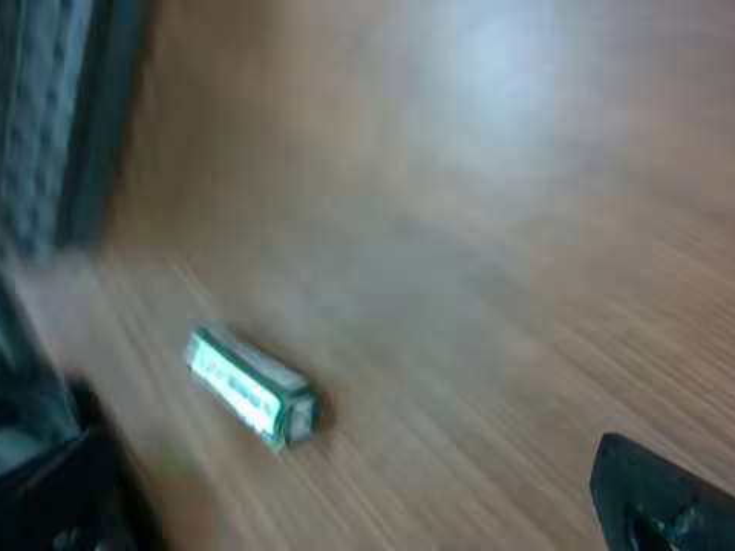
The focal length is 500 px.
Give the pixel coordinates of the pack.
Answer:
[251, 389]

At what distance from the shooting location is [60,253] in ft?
1.541

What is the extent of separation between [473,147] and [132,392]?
0.381 m

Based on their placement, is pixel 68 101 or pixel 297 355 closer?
pixel 297 355

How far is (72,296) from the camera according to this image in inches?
21.04

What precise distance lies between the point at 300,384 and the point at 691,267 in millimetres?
199

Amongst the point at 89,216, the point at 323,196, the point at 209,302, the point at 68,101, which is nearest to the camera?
the point at 323,196

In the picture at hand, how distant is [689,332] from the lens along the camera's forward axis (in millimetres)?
170

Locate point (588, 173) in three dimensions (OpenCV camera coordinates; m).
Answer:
(0.084, -0.039, 0.190)

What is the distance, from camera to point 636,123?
0.587ft

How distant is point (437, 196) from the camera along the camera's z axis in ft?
0.765

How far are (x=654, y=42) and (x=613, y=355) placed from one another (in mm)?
112

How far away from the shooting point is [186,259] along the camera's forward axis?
378 mm

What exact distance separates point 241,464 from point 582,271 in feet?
0.850

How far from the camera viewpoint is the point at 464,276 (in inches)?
8.84

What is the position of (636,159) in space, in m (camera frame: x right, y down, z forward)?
(0.096, -0.041, 0.179)

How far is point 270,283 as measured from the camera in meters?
0.312

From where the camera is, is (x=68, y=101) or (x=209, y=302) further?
(x=68, y=101)
